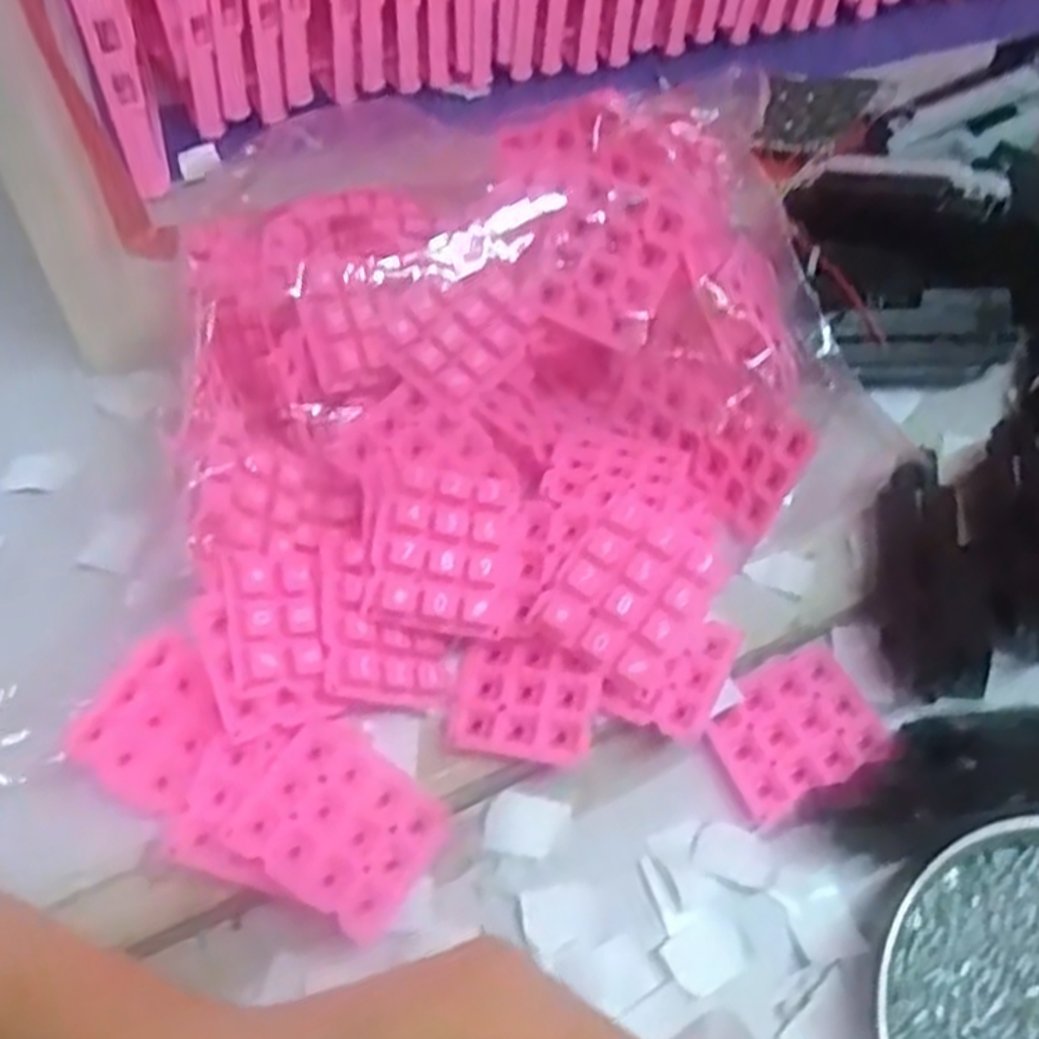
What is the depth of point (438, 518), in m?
0.352
